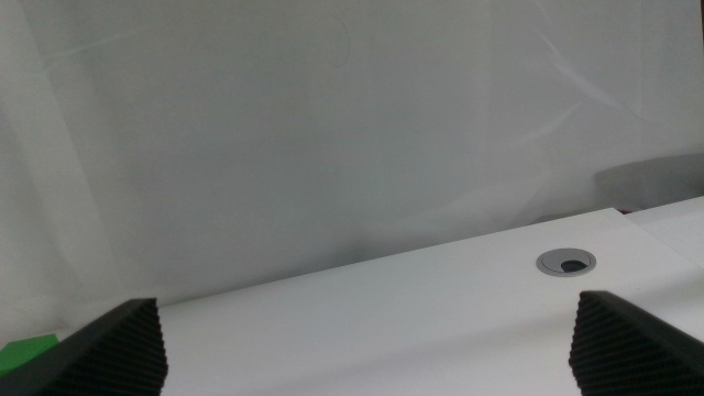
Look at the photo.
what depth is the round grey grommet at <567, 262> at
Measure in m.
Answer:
0.531 meters
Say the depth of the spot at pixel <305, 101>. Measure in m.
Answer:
0.565 meters
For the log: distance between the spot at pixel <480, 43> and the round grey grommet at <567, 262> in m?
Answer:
0.263 meters
